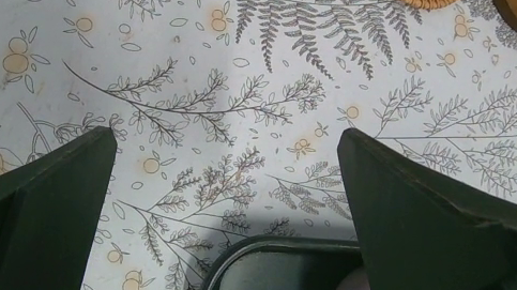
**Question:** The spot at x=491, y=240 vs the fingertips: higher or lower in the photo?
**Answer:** The spot at x=491, y=240 is lower in the photo.

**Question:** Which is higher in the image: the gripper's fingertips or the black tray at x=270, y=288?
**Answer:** In the image, the gripper's fingertips appear higher than the black tray at x=270, y=288.

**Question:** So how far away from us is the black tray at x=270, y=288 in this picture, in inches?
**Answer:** Roughly 10 inches from the viewpoint.

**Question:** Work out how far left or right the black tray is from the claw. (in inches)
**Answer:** Something like 1 inch right.

